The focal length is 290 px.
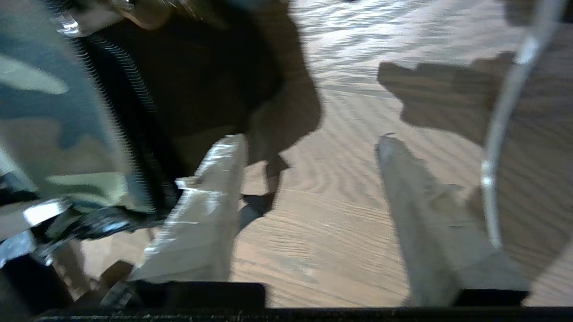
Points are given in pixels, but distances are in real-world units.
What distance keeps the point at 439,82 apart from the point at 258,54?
0.585 feet

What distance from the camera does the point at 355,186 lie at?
13.04 inches

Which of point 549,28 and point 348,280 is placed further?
point 348,280

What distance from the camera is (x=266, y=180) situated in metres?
0.379

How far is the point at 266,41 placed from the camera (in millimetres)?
294

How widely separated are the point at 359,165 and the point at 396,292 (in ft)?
0.641

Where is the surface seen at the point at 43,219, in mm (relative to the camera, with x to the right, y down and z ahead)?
(-277, 66, 322)

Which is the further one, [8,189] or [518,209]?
[8,189]

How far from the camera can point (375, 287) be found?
1.279ft

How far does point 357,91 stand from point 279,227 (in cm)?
22.3

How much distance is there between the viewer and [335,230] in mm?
371

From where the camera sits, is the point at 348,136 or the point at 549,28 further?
the point at 348,136

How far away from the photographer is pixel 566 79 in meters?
0.215

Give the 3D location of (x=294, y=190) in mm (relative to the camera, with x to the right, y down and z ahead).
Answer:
(11, 37, 368)

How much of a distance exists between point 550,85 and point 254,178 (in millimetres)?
311

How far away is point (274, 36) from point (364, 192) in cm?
19.6

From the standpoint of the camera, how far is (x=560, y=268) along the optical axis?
11.05 inches

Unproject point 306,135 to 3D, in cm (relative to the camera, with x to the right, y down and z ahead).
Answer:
(2.3, -3.0, 32.6)

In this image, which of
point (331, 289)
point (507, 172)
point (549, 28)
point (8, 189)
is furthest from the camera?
point (331, 289)

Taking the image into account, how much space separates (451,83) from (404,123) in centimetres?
5.2

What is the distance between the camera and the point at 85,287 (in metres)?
0.896

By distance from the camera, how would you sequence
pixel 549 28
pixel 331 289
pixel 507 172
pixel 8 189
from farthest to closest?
pixel 331 289 → pixel 8 189 → pixel 507 172 → pixel 549 28

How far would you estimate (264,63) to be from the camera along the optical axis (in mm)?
304
